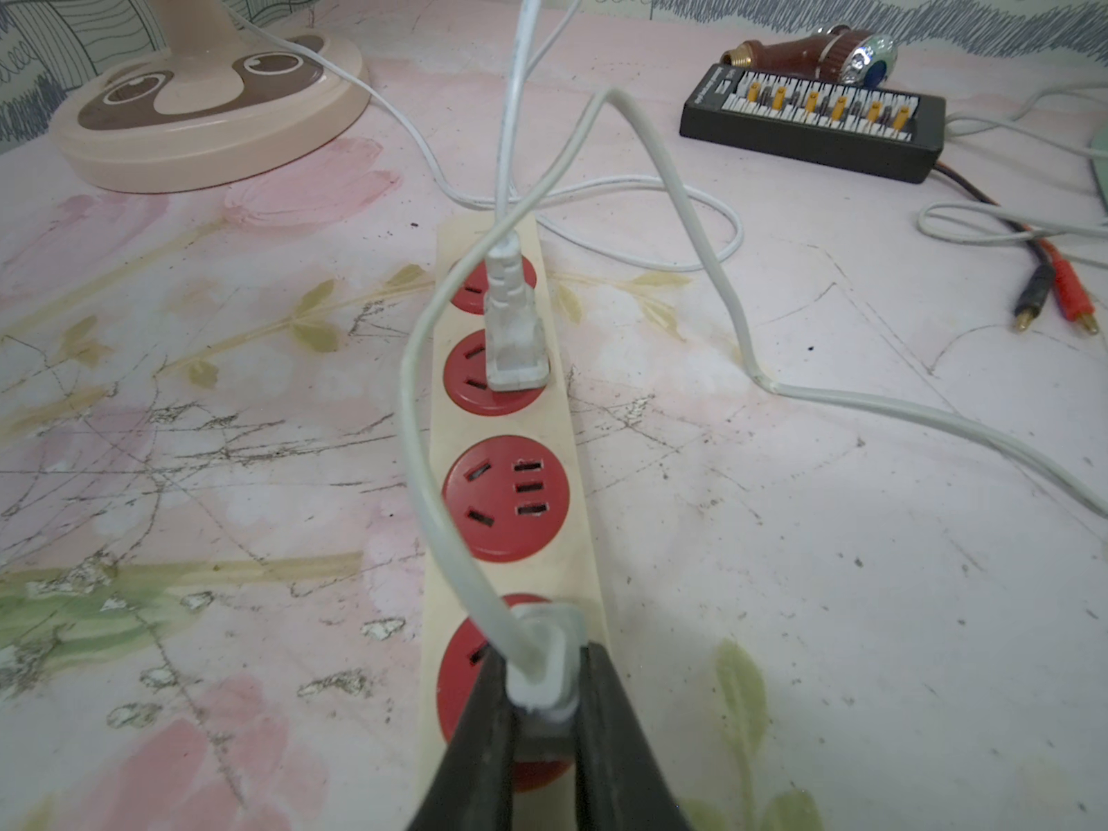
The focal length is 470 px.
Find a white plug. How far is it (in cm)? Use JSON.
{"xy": [516, 338], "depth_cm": 14.4}
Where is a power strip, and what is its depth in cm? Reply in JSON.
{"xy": [553, 573], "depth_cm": 12.1}
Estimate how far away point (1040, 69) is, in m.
0.346
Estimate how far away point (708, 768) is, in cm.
12.0
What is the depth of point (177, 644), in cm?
14.3
